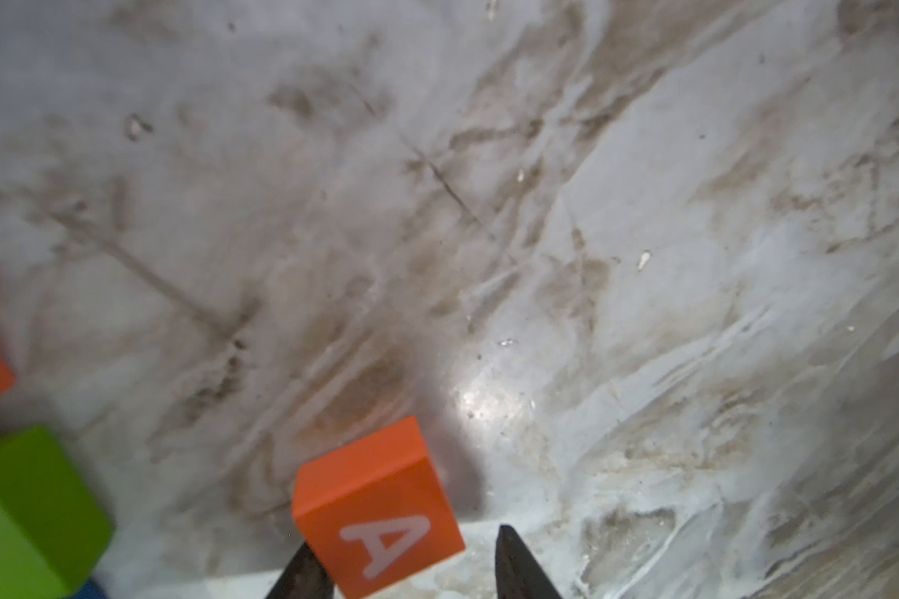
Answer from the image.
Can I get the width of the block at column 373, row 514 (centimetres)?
3.0 centimetres.
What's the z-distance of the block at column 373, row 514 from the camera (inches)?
3.0 inches.
